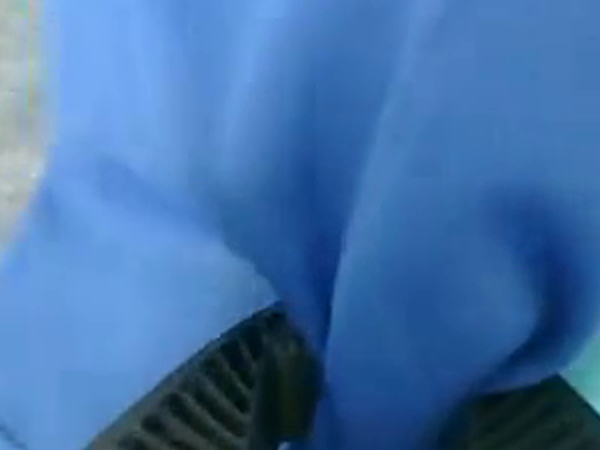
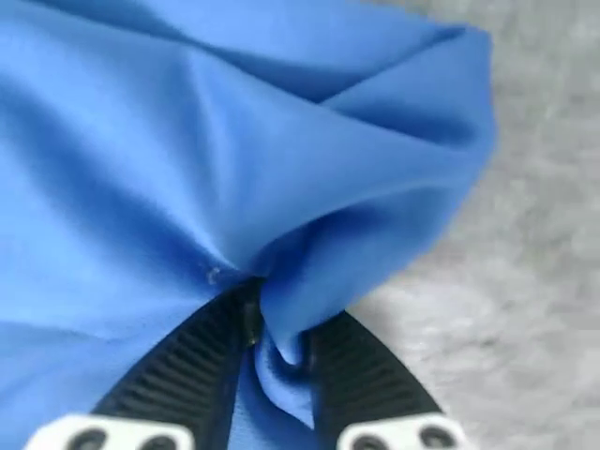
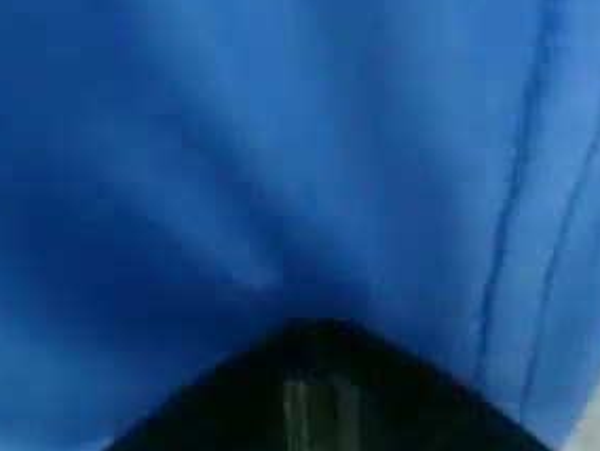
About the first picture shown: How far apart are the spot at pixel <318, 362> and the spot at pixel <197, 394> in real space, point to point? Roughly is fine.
Approx. 22 mm

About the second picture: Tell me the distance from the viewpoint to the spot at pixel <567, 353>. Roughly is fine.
Approx. 132 mm

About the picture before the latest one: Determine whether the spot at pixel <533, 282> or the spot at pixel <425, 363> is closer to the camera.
The spot at pixel <533, 282>

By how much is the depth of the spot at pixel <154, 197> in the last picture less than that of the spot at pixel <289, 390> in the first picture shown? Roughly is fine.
22 mm

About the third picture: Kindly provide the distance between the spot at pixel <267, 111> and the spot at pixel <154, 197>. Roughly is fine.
Approx. 16 mm

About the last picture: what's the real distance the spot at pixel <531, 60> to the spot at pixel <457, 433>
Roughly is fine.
Approx. 42 mm

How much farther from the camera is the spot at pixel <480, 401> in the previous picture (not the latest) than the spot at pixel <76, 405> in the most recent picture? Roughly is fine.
28 mm

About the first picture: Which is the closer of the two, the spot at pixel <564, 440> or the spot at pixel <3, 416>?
The spot at pixel <564, 440>

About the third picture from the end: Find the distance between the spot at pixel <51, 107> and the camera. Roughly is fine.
Approx. 221 mm

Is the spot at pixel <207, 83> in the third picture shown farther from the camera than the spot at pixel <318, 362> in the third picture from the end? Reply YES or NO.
NO

